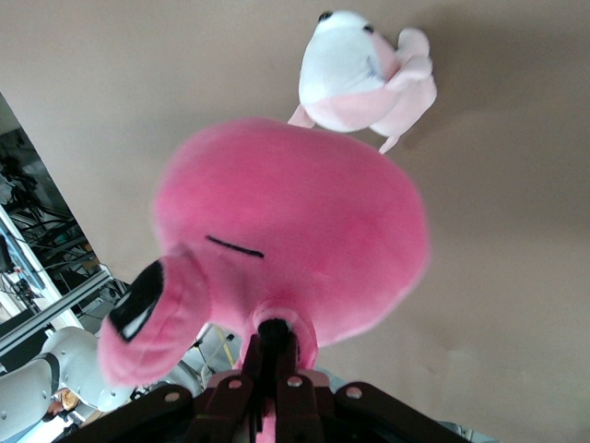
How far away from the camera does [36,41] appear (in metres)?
0.87

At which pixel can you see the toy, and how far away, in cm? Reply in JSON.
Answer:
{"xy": [296, 221], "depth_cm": 17.2}

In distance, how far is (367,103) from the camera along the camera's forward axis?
0.34 metres

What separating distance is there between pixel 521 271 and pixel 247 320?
47.0 cm

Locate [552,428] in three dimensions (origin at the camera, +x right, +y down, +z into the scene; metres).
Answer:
(0.440, 0.354, 0.610)

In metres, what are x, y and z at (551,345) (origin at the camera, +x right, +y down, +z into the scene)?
(0.382, 0.184, 0.530)

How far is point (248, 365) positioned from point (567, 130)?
0.43 m

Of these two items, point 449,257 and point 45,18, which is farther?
point 45,18

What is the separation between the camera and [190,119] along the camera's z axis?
70.8 cm

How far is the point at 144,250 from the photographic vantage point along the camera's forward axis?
45.41 inches

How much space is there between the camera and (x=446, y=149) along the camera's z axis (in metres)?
0.47

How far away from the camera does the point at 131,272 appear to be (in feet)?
4.35

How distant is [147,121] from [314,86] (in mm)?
577

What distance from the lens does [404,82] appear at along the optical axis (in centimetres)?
31.7

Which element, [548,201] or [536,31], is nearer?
[536,31]

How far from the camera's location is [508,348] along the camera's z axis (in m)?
0.57

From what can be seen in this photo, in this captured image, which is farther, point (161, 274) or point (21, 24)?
point (21, 24)

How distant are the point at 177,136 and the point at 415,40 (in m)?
0.53
